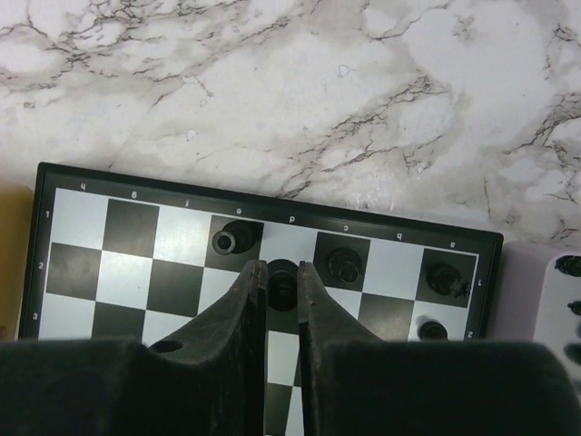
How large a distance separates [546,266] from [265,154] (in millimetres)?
167

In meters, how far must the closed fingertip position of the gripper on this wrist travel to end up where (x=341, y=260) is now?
0.082

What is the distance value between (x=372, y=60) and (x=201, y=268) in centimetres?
16.5

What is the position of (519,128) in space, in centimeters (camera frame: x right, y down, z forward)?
(14.2, -5.6, 24.0)

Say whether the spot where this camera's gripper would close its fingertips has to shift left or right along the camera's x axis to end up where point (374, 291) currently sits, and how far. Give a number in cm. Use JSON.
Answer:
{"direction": "right", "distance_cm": 5.2}

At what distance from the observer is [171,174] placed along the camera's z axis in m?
0.251

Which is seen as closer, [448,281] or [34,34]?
[448,281]

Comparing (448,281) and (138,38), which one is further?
(138,38)

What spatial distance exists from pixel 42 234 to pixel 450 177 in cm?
25.3

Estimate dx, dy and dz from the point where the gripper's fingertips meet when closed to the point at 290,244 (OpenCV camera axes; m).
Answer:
(0.002, -0.004, 0.083)

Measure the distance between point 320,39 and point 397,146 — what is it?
82mm

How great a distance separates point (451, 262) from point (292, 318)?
0.099 meters

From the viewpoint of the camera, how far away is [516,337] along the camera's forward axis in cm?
20.8

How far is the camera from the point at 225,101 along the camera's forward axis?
248 millimetres

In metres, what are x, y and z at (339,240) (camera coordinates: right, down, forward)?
(0.029, 0.013, 0.231)

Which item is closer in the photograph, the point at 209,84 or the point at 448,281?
the point at 448,281

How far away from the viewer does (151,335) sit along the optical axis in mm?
239

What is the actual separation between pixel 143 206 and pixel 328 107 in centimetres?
12.7

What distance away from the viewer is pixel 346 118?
245mm

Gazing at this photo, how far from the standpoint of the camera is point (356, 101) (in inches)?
9.62

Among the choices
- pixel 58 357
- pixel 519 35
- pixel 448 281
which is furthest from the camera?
pixel 519 35

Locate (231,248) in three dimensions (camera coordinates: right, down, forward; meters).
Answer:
(-0.029, 0.015, 0.196)

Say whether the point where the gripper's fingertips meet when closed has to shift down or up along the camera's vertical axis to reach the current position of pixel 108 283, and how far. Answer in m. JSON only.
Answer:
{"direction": "down", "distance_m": 0.020}

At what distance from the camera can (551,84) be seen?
0.782ft

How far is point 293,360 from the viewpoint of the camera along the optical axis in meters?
0.236

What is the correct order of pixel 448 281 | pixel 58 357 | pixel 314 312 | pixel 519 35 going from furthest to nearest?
pixel 519 35 → pixel 448 281 → pixel 314 312 → pixel 58 357

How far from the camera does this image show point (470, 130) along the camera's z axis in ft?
0.793
